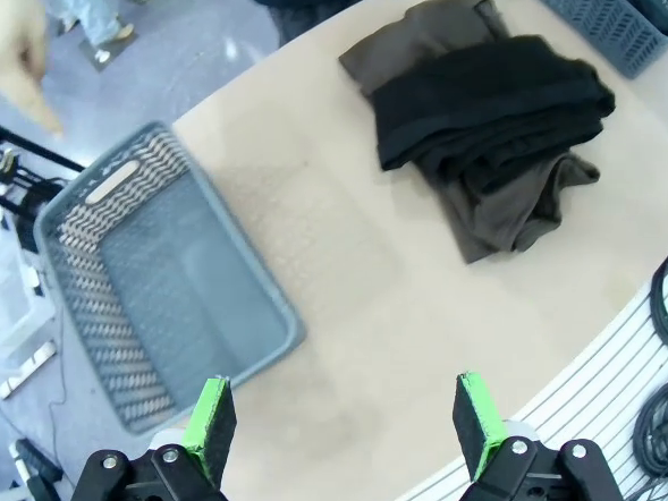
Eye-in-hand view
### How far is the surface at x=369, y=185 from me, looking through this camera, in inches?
20.1 in.

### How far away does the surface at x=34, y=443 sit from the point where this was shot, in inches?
55.4 in.

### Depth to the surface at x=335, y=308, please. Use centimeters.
48.3 cm.

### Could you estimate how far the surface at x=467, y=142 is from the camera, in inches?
16.0 in.

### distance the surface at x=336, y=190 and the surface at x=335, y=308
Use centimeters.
14.7 cm.

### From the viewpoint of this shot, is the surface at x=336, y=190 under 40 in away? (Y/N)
Y.

